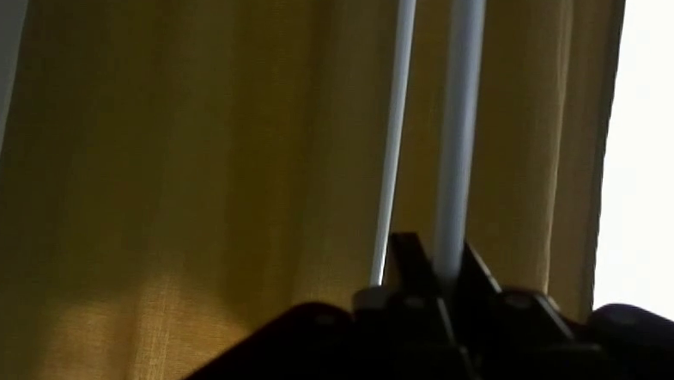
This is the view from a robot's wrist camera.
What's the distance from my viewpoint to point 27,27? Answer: About 0.980 m.
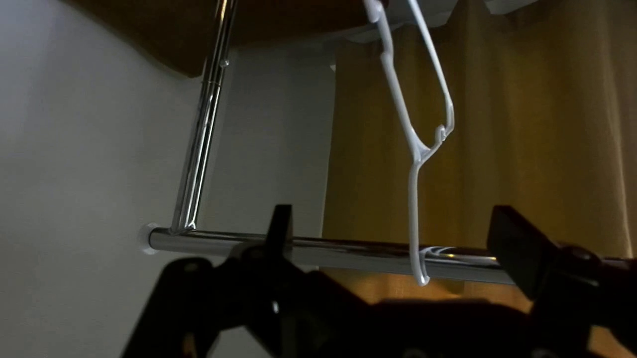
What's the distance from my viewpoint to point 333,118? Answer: About 1.403 m.
